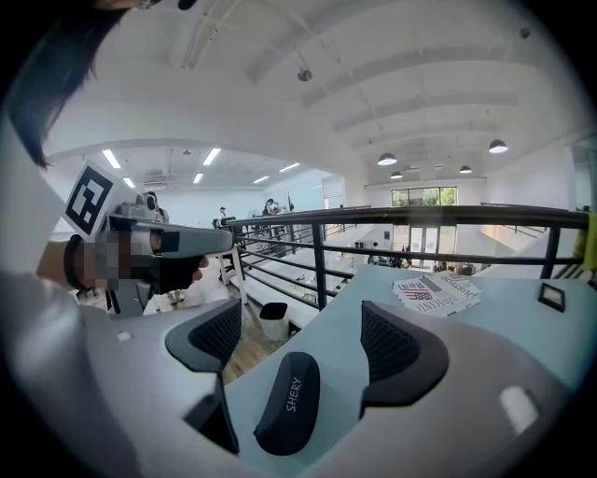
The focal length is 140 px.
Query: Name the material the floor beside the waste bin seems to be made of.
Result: Wood or wood-look planks
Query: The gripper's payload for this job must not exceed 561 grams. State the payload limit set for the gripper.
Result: The payload limit is 561 grams.
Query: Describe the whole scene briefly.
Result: A gripper is held over a pale blue-green tabletop beside a railing on an upper level. Beyond it is a bright, open, white-walled space with a curved ceiling, hanging lamps and large windows. A person's arm holding another device is visible on the left.
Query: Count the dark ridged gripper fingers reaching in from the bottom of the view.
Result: Two
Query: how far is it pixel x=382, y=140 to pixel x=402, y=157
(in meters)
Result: Around 1.25 metres.
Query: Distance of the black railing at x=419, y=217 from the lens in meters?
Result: Around 0.51 metres.
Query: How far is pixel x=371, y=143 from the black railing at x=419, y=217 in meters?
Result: Around 5.03 metres.
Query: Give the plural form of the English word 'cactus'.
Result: The plural of 'cactus' is 'cacti' or 'cactuses'.
